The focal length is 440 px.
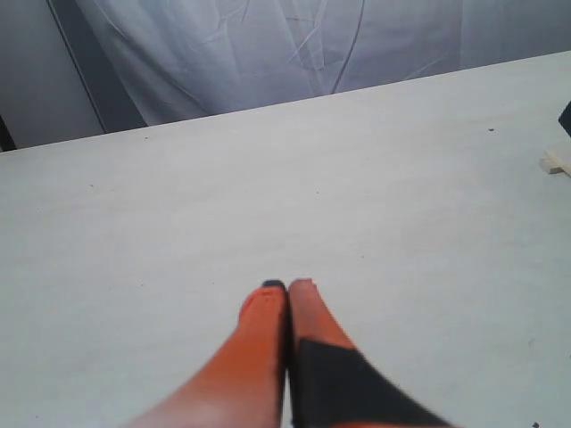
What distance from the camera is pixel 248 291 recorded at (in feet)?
1.20

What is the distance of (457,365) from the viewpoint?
0.28 m

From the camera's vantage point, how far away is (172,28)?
0.78 metres

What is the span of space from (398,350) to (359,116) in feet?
1.22

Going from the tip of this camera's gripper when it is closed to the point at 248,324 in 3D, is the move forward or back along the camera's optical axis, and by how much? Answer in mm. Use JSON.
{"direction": "back", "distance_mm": 29}

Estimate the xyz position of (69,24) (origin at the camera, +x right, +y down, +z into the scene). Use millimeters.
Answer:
(-400, -316, 826)

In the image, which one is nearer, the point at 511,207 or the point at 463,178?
the point at 511,207

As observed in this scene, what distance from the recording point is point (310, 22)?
2.475ft

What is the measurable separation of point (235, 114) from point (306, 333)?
607 mm

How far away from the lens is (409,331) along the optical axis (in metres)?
0.31

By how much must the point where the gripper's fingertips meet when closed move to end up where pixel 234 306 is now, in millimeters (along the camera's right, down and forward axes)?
(-42, 58, 233)

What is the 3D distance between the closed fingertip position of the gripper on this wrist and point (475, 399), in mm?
205

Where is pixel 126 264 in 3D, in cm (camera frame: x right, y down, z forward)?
(-14.8, 6.6, 41.5)

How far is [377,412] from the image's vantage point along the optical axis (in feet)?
0.20

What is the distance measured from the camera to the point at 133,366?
1.049 feet

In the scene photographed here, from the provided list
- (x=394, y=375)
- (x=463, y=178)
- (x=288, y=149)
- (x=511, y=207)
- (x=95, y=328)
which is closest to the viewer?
(x=394, y=375)

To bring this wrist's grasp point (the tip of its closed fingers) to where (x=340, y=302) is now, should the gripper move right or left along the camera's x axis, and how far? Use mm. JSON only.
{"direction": "right", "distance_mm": 42}

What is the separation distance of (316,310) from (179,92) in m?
0.85

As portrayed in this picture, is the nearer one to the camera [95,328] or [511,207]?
[95,328]

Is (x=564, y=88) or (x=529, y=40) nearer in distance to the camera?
(x=564, y=88)

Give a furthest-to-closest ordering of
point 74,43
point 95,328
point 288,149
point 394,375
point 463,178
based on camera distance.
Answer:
point 74,43 > point 288,149 > point 463,178 > point 95,328 > point 394,375

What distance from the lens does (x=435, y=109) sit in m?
0.59

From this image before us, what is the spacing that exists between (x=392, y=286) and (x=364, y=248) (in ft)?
0.16

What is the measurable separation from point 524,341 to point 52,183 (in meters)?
0.55

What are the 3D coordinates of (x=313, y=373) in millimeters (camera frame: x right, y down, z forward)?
(5, 30, 74)

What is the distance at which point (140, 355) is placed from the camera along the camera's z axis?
32.8 centimetres

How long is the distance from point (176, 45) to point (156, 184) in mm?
377
